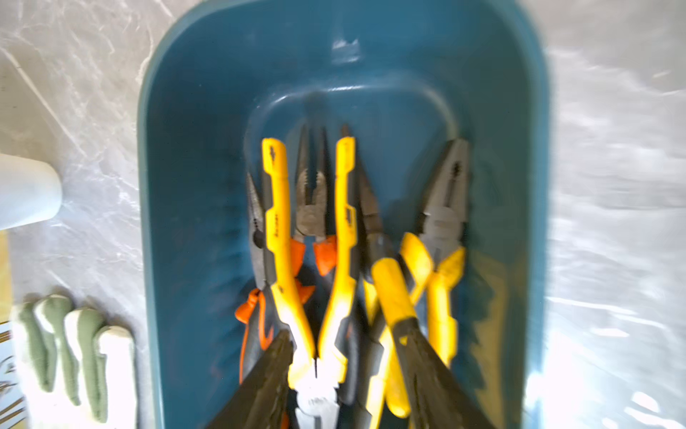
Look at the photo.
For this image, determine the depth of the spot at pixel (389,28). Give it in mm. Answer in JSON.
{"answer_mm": 111}
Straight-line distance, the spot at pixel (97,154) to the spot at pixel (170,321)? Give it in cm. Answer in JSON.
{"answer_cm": 17.5}
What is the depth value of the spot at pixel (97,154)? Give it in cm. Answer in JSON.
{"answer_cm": 20.2}
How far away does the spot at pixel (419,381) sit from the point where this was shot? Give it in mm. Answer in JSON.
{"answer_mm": 69}
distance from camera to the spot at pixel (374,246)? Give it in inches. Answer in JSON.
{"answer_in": 5.0}
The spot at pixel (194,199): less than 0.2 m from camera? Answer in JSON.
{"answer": true}
